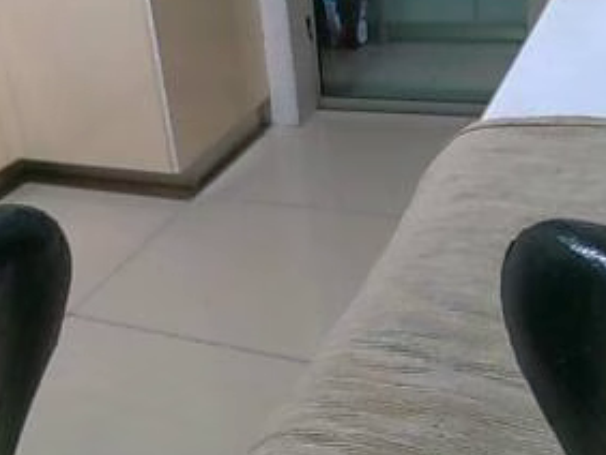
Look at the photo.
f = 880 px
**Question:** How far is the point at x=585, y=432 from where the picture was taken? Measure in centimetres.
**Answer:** ~9 centimetres.

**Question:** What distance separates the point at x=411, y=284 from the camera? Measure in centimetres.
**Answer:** ~31 centimetres.

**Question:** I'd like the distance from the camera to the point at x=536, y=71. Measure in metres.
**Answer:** ~0.49 metres.

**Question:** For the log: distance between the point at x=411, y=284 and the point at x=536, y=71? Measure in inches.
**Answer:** ~9 inches.

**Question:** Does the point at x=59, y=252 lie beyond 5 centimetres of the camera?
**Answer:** Yes.

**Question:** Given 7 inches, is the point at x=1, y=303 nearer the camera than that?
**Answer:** Yes.

